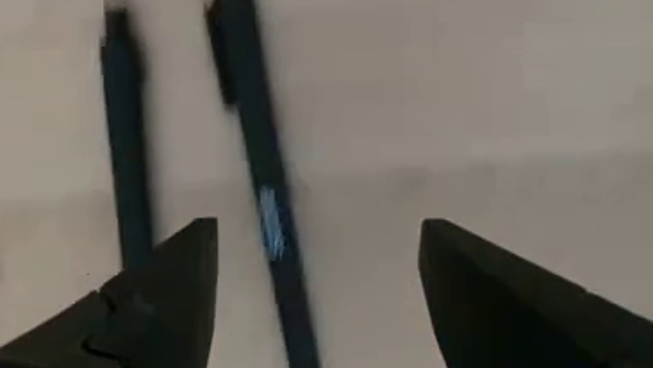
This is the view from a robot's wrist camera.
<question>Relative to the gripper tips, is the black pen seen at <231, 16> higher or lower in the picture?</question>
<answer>Higher</answer>
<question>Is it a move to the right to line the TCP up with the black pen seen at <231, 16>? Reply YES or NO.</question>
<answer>NO</answer>
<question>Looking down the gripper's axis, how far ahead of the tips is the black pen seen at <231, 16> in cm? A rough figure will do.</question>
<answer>About 6 centimeters</answer>
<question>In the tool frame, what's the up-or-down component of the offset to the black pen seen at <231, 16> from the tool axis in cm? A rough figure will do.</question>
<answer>Up 3 centimeters</answer>
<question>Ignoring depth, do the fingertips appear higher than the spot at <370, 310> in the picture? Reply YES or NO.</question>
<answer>YES</answer>
